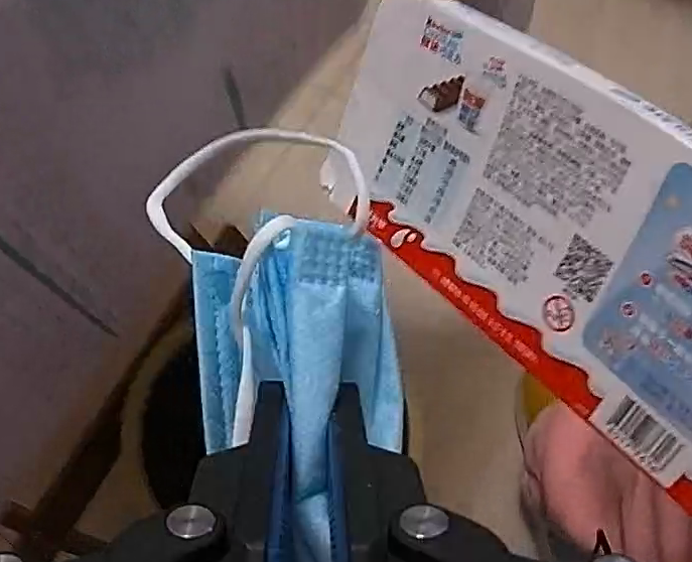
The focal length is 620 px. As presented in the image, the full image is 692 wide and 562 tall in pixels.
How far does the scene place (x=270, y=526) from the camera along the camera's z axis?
0.081 meters

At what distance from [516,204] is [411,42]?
0.074 metres

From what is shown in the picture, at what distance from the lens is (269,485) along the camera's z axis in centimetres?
8.8

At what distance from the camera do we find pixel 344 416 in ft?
0.353

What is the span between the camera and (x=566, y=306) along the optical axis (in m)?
0.207

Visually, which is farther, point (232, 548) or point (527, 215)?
point (527, 215)

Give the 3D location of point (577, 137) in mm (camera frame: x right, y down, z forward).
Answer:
(77, -46, 189)

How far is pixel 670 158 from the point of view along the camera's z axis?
0.557 ft

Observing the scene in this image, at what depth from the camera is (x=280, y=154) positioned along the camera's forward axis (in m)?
0.964

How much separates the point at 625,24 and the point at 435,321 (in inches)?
29.81

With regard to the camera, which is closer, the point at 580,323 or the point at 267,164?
the point at 580,323

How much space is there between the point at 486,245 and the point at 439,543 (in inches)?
6.31

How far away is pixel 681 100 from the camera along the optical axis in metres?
1.030

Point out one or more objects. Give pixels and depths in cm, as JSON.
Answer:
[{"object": "folded blue face mask", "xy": [298, 306], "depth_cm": 11.6}]

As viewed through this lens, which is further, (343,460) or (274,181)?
(274,181)

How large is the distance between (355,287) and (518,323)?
0.117m

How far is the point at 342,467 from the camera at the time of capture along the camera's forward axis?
0.307 ft

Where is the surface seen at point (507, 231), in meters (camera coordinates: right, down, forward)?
(0.058, -0.017, 0.216)
